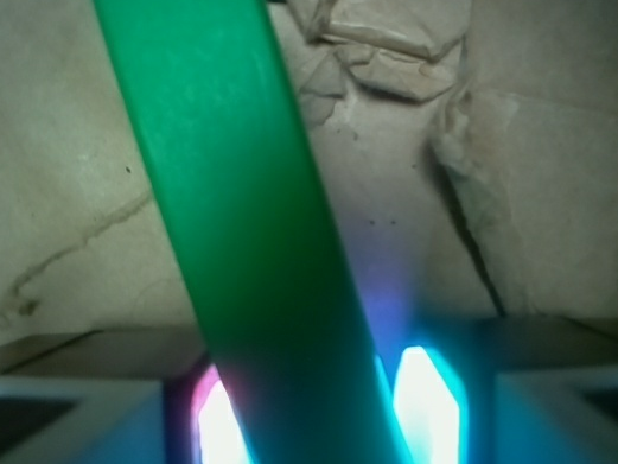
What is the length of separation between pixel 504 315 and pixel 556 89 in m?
0.04

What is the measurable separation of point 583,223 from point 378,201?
0.04 meters

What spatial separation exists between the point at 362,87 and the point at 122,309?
0.05 meters

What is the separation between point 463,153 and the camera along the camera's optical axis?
6.2 cm

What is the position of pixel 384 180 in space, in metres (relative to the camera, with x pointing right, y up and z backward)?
(0.012, 0.008, -0.063)

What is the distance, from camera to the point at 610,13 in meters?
0.06

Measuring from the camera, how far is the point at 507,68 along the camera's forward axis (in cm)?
6.2

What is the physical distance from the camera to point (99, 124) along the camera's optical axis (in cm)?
6.2

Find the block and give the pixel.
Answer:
(236, 201)

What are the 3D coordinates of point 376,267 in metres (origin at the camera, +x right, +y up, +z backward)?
(0.011, -0.006, -0.064)

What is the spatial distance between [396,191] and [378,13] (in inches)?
1.13

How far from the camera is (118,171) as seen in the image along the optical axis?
0.06m

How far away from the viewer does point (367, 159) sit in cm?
6.2

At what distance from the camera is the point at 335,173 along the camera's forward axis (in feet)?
0.20

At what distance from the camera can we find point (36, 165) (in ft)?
0.20
